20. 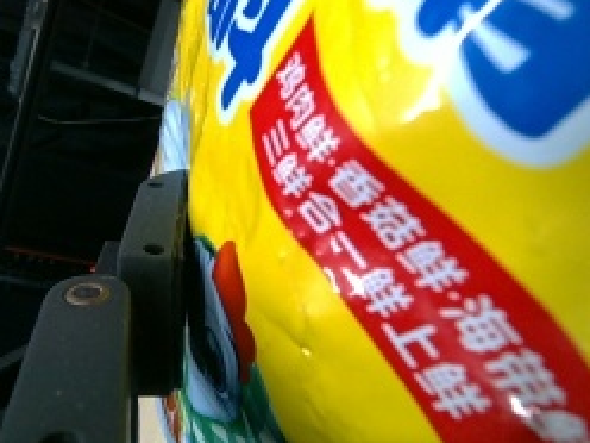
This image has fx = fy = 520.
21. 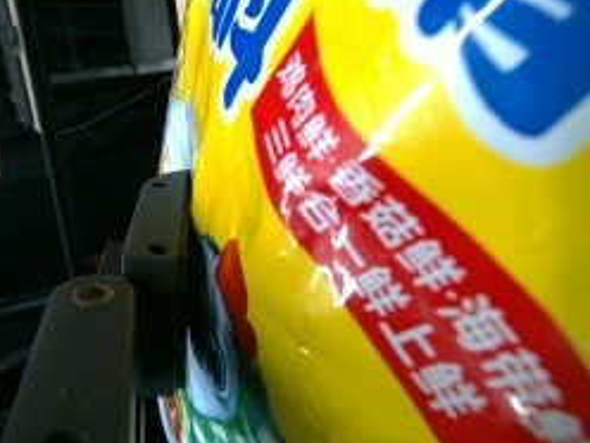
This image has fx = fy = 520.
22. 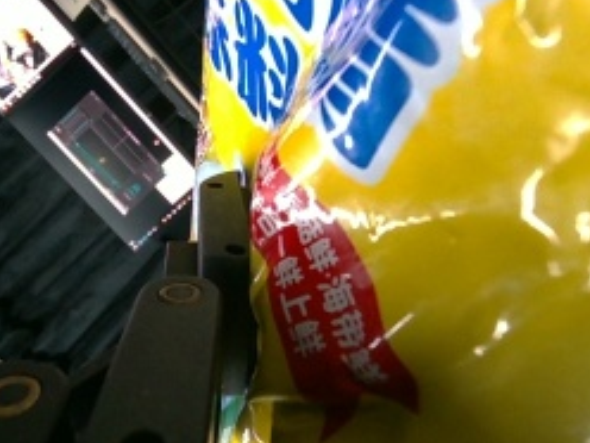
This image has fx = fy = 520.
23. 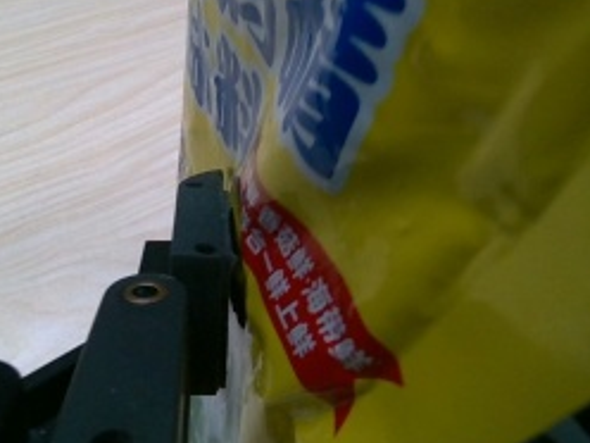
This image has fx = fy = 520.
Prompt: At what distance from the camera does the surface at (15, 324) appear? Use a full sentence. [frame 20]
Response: The distance between the lens and the surface at (15, 324) is 1.5 m.

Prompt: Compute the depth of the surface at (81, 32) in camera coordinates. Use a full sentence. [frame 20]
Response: From the lens, the surface at (81, 32) is about 1.8 m away.

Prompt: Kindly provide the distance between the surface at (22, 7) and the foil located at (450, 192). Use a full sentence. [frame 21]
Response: The segment joining the surface at (22, 7) and the foil located at (450, 192) has a length of 1.3 m.

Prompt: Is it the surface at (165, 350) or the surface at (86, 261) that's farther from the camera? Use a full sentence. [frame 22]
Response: Looking at the surface at (165, 350) and the surface at (86, 261), the one further back is the surface at (86, 261).

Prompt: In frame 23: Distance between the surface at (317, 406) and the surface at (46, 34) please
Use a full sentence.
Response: The segment joining the surface at (317, 406) and the surface at (46, 34) has a length of 0.3 m.

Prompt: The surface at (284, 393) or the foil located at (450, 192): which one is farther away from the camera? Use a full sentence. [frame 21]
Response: Of the surface at (284, 393) and the foil located at (450, 192), the more remote from the camera is the surface at (284, 393).

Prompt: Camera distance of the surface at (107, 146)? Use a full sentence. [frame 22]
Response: The surface at (107, 146) has a depth from the camera of 1.7 m.

